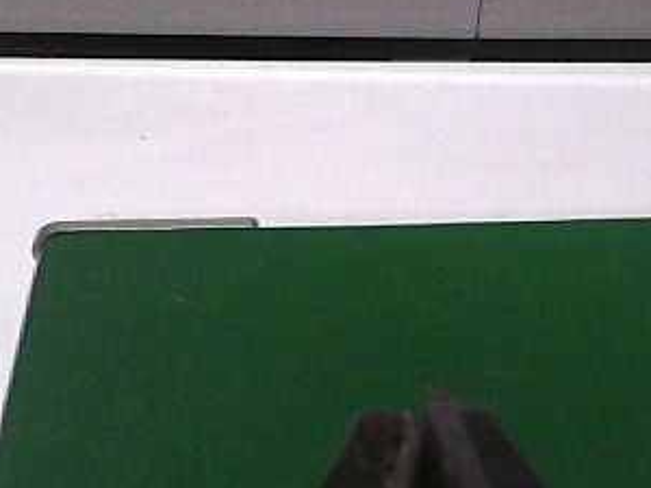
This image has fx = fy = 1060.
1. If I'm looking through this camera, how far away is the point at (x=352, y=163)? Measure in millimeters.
520 mm
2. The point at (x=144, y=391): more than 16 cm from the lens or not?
yes
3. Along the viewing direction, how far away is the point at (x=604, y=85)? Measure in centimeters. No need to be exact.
56 cm
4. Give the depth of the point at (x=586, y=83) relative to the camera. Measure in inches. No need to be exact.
22 in
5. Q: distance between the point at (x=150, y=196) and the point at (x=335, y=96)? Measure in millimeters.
113 mm
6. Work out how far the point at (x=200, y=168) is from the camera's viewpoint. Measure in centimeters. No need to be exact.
52 cm
